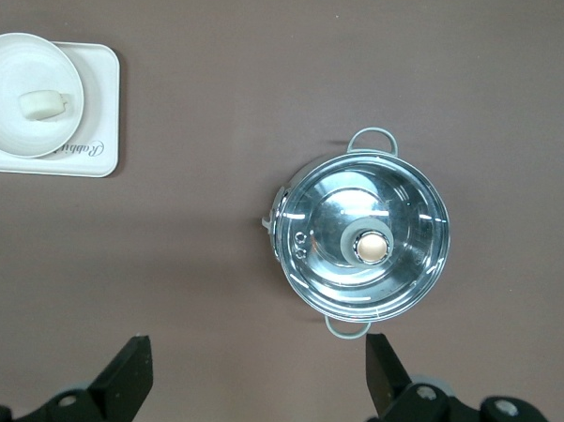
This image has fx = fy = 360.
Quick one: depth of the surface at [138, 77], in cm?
61.1 cm or so.
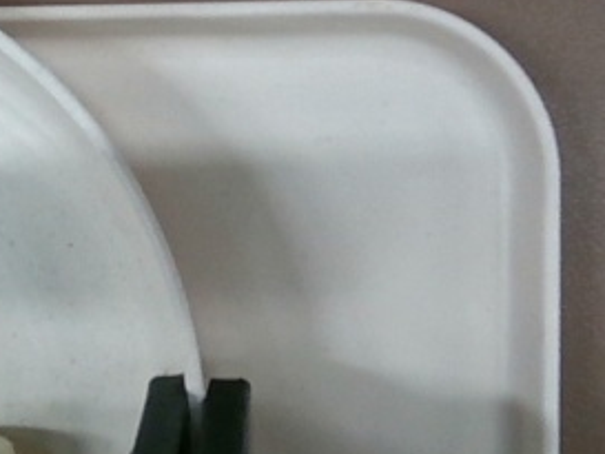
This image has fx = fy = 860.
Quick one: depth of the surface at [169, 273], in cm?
16.6 cm or so.
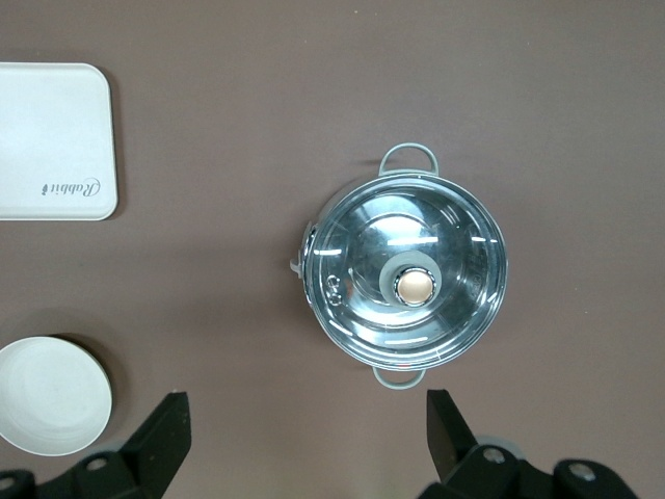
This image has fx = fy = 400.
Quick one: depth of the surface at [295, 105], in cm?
57.8 cm or so.
